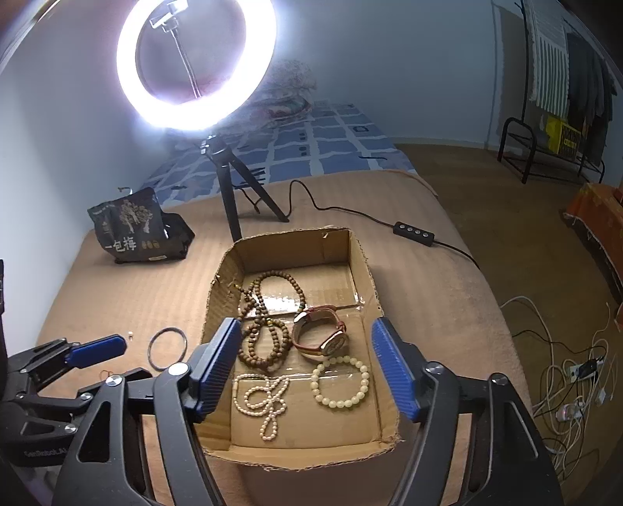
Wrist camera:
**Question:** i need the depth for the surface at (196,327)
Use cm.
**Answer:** 29.7 cm

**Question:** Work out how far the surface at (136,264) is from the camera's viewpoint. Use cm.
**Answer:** 41.2 cm

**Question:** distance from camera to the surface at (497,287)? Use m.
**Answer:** 0.611 m

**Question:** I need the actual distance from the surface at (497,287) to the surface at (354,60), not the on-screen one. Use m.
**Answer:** 1.412 m

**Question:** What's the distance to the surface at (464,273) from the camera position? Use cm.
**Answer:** 29.7 cm

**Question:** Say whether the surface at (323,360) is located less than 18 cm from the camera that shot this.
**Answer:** Nope

